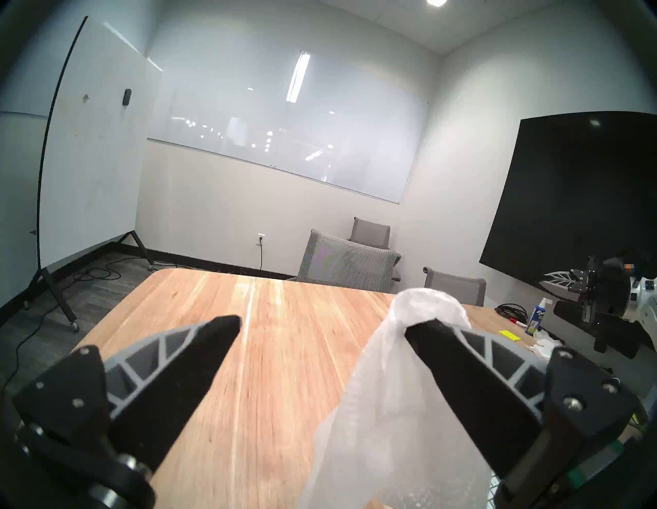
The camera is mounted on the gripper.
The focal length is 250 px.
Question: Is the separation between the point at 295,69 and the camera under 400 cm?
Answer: Yep.

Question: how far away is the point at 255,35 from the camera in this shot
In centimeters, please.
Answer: 213.8 cm.

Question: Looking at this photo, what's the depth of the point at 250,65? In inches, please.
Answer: 87.4 in.

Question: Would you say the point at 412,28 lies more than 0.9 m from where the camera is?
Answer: Yep.

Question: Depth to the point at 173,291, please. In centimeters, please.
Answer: 65.5 cm.

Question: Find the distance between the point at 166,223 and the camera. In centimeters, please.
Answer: 246.5 cm.

